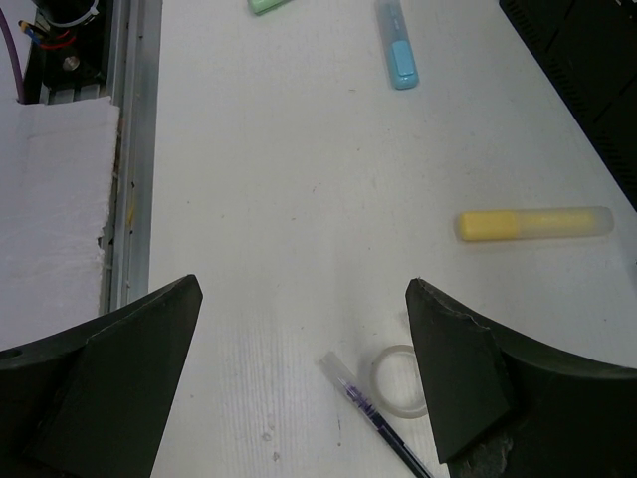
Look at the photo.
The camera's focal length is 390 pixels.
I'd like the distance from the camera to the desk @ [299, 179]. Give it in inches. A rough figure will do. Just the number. 14
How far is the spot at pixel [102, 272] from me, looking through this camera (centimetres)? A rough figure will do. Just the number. 35
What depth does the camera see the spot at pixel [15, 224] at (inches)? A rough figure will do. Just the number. 15
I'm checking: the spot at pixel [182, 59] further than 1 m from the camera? no
